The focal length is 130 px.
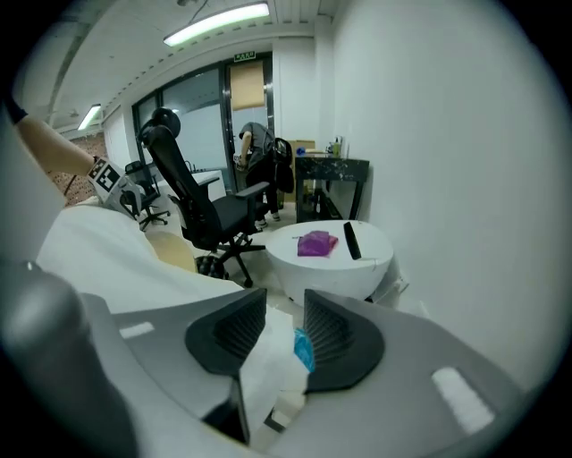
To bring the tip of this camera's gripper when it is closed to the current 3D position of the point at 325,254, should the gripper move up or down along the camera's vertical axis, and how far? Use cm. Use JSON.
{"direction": "down", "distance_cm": 8.6}

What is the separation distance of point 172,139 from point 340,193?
4.459 ft

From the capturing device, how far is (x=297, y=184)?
2.958 feet

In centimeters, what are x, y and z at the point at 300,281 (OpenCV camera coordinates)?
(6.8, 27.5, 60.9)

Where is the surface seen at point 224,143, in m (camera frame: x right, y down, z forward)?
(-1.139, -1.471, 2.164)

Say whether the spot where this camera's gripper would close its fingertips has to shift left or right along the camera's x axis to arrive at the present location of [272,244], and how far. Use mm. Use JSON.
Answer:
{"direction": "left", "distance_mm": 69}

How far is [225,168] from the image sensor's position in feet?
8.132

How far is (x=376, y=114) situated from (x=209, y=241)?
1254 mm

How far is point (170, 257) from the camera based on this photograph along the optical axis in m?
0.264

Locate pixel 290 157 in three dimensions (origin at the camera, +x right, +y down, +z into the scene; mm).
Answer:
(36, -660, 1288)

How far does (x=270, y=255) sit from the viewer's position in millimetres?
665

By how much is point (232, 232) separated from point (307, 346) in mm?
746

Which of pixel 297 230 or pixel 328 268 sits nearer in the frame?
pixel 328 268

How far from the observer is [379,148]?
2.154 ft

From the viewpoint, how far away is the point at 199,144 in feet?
7.246

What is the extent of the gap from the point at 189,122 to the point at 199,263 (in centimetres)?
286.4

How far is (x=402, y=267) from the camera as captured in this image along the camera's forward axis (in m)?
0.501

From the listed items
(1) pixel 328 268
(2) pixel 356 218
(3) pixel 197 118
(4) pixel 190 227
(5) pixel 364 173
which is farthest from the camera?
(3) pixel 197 118

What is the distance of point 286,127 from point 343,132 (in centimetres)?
98.3

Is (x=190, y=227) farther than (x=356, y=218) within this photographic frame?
No

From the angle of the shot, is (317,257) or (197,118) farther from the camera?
(197,118)

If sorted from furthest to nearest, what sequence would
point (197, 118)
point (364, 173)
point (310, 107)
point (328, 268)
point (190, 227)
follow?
point (197, 118) → point (310, 107) → point (364, 173) → point (190, 227) → point (328, 268)

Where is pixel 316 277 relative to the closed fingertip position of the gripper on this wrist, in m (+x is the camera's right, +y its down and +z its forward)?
(0.138, 0.183, 0.448)

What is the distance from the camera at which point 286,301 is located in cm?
85.5

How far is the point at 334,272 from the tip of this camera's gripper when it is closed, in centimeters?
48.3

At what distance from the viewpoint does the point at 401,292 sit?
47.7 centimetres

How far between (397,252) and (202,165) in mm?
3261
